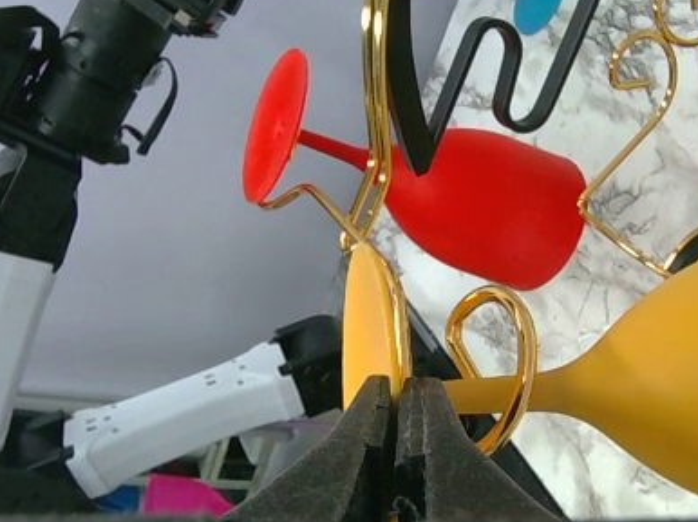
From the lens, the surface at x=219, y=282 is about 36.4 inches away.
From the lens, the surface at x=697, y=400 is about 6.2 inches away.
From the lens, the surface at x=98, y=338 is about 35.9 inches away.
